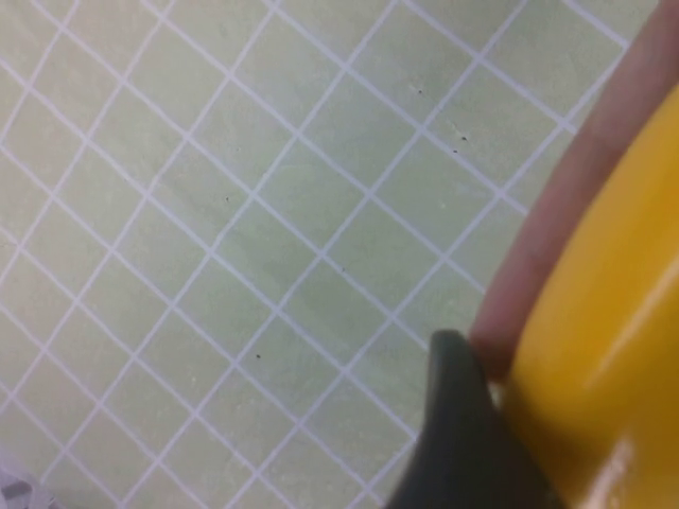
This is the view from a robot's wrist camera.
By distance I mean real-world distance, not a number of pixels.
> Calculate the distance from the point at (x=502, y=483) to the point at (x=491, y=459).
0.6 cm
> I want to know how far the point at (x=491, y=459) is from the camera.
7.5 cm
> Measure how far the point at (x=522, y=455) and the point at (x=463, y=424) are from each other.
1.0 cm
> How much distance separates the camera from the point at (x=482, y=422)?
8.4 cm
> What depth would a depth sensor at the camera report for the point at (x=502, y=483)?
6.9 cm
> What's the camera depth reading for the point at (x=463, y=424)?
8.4 cm
